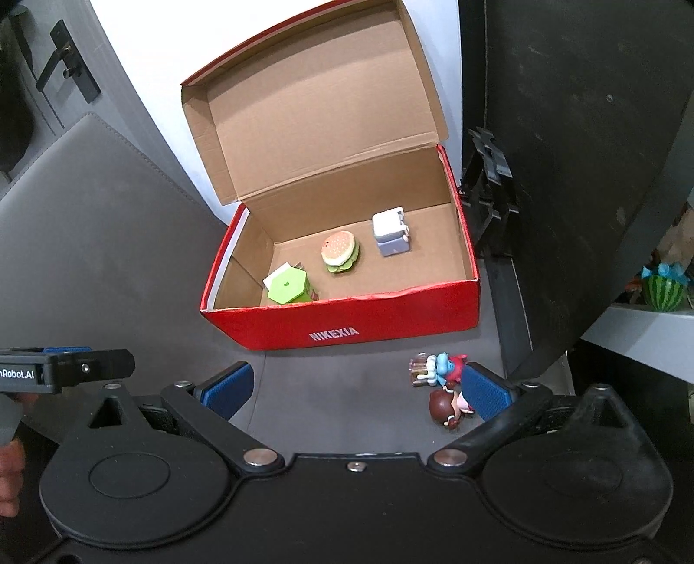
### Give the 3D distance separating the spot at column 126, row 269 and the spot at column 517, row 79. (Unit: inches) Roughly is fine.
Estimated: 19 inches.

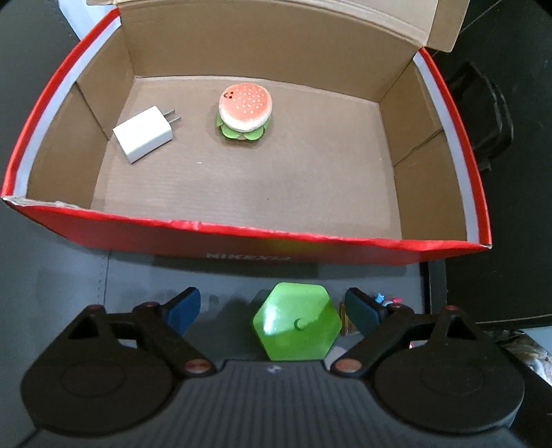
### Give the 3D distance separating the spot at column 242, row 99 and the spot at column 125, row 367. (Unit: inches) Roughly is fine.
Estimated: 8 inches.

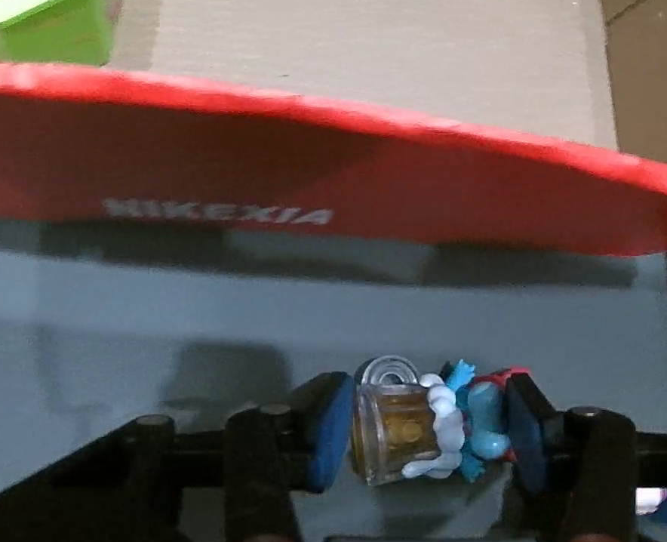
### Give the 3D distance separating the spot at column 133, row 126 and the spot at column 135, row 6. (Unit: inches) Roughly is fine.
Estimated: 5 inches.

